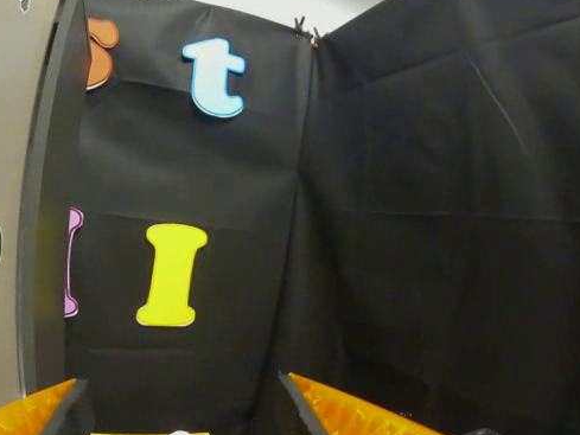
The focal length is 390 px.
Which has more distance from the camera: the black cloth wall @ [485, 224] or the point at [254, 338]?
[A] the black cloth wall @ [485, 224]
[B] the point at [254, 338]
B
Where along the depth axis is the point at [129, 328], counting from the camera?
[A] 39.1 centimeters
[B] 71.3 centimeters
A
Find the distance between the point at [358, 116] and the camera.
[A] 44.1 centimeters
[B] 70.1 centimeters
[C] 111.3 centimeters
A
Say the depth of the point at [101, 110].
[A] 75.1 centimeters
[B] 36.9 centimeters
B
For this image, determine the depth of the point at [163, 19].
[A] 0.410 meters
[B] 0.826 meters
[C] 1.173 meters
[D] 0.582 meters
A
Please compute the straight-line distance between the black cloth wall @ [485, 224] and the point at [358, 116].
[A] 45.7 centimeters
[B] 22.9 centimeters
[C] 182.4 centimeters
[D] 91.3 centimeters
B
